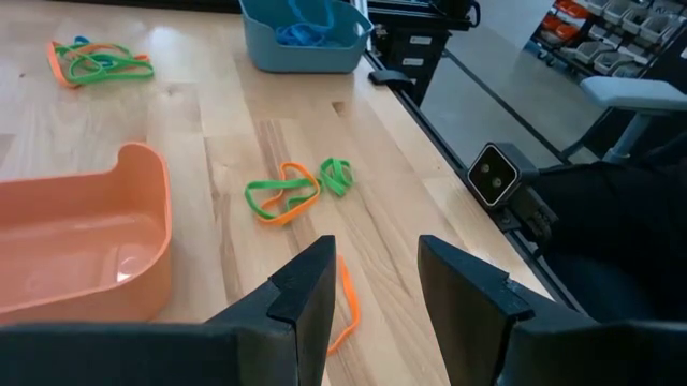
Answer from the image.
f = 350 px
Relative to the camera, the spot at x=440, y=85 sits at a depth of 241.8 centimetres.
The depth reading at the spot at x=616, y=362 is 3.8 centimetres.
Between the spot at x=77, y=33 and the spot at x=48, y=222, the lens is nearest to the spot at x=48, y=222.
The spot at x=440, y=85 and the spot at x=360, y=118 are 223.7 centimetres apart.
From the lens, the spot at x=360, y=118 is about 38.8 centimetres away.
